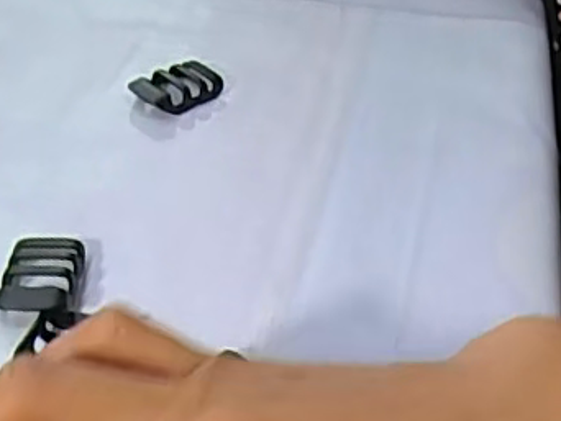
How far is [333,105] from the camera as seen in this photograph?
403 mm

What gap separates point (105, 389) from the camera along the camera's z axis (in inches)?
7.12

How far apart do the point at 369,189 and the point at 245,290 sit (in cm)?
7.1

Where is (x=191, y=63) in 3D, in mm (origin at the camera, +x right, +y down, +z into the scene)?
(-40, -66, 409)

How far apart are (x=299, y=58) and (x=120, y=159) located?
0.111 m

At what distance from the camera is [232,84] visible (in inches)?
15.92

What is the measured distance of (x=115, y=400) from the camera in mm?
179

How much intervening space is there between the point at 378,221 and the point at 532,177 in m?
0.070

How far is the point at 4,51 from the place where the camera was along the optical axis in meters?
0.414

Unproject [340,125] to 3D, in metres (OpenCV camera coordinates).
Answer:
(0.025, -0.036, 0.391)

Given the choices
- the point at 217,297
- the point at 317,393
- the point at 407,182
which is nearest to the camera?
the point at 317,393

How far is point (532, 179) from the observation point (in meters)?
0.363

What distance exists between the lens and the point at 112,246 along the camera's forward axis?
0.322 m

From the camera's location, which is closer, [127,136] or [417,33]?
[127,136]

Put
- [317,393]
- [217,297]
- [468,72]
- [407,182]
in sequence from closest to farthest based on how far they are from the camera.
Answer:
1. [317,393]
2. [217,297]
3. [407,182]
4. [468,72]

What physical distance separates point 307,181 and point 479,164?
6.8 centimetres

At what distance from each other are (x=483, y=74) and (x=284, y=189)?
12.9cm

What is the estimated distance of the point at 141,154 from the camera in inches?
14.28

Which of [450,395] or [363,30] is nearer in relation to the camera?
[450,395]

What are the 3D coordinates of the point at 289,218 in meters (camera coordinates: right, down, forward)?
(0.003, 0.003, 0.338)

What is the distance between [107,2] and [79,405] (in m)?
0.327

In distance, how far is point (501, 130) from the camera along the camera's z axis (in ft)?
1.280
